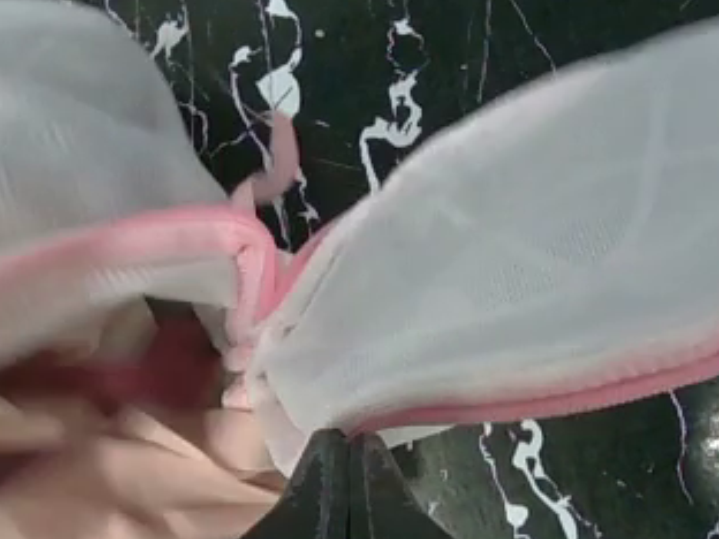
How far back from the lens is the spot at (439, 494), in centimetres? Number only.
28.2
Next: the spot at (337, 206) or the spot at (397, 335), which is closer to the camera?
spot at (397, 335)
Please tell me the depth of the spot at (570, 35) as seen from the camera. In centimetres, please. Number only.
27.4
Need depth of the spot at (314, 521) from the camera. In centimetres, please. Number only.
10.1
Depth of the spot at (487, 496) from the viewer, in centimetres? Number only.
27.7
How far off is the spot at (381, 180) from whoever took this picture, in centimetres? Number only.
29.2
